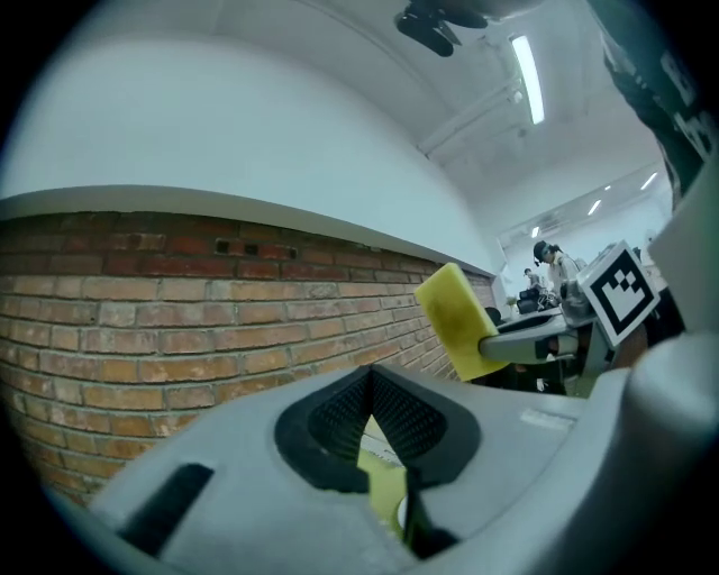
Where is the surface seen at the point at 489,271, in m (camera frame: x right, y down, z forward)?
(1.590, -0.180, 1.872)

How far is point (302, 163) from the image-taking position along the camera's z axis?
417 mm

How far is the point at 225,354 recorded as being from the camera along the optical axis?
11.76 inches

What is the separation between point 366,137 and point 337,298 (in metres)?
0.88

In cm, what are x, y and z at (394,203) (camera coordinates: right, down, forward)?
(13.2, -35.3, 68.5)

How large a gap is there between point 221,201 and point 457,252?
1.26 meters

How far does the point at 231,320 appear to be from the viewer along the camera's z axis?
32.9cm

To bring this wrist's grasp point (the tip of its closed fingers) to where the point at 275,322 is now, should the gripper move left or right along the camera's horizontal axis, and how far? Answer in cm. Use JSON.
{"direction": "left", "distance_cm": 23.1}

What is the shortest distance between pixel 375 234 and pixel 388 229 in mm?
59

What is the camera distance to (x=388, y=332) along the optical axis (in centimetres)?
63.2

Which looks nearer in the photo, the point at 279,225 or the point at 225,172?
the point at 225,172

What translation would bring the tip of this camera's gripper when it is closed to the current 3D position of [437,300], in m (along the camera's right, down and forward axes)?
(0.089, -0.033, 0.103)

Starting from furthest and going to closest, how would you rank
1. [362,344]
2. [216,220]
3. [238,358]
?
1. [362,344]
2. [216,220]
3. [238,358]

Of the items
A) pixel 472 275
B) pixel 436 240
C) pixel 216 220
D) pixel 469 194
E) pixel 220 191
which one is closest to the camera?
pixel 220 191

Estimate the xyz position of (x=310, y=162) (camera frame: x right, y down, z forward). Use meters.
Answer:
(-0.164, -0.377, 0.439)

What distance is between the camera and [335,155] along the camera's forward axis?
20.66 inches

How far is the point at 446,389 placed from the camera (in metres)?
0.07

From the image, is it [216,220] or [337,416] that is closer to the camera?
[337,416]

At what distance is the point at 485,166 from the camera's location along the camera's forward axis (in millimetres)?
2011

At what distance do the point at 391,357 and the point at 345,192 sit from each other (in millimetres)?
601

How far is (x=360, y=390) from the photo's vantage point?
93 millimetres

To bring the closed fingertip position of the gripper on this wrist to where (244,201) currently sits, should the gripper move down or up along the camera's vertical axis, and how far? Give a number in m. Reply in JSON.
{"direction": "up", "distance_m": 0.236}

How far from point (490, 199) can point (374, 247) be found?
9.602 feet

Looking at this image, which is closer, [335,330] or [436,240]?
[335,330]

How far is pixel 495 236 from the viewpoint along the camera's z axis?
2366mm

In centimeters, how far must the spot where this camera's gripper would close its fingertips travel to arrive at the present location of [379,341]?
50.8

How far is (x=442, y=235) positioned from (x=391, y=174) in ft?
1.53
